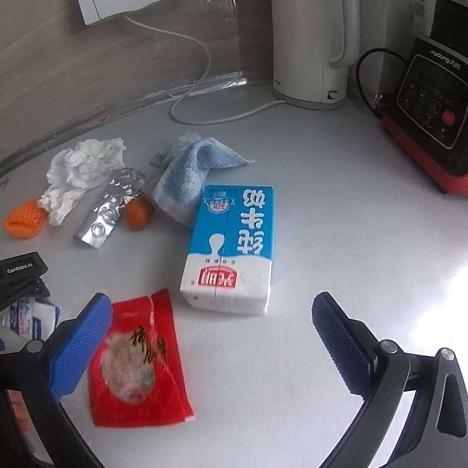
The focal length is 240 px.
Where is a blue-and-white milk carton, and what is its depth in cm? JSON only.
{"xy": [231, 250], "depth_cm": 17.8}
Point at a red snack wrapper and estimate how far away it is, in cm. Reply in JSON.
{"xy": [136, 365], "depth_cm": 16.7}
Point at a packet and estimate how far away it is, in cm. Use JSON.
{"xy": [32, 316], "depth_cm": 20.0}
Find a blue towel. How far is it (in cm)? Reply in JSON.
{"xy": [188, 172], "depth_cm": 21.3}
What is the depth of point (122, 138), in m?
0.398
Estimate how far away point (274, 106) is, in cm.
38.6
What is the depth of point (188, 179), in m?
0.215
